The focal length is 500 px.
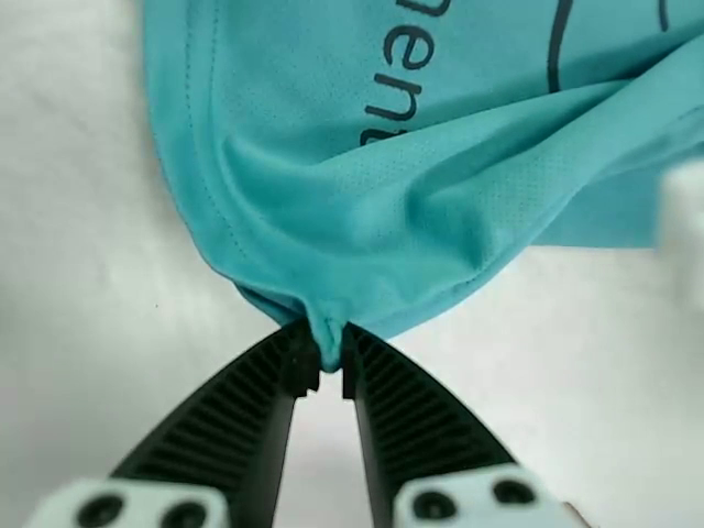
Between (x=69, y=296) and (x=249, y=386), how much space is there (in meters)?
0.10

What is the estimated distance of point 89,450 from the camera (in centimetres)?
19.8

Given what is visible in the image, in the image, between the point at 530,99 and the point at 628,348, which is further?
the point at 628,348

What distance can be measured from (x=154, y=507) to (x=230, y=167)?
96mm

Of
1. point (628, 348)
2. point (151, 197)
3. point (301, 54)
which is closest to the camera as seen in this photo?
point (301, 54)

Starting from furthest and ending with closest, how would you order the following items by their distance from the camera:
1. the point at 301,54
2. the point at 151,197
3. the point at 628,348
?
the point at 628,348
the point at 151,197
the point at 301,54

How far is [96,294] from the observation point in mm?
170

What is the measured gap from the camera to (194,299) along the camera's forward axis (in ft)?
0.56

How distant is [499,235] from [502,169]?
1.9 cm

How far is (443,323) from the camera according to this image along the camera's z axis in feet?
0.59

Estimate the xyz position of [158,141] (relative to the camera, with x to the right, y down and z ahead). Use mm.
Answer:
(-53, -34, 138)

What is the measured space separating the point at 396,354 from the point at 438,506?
44 mm

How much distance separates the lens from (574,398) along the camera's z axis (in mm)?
193

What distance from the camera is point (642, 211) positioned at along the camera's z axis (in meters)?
0.16

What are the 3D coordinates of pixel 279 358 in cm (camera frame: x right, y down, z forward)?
(-1.7, 2.2, 11.5)

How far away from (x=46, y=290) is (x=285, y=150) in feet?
0.32

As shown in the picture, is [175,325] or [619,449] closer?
[175,325]

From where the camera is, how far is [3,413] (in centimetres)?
19.0

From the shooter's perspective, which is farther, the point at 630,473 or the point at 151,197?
the point at 630,473

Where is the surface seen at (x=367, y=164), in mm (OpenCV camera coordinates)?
(5, -28, 143)

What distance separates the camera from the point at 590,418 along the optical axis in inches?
7.75

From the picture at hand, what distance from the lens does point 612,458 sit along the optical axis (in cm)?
20.6
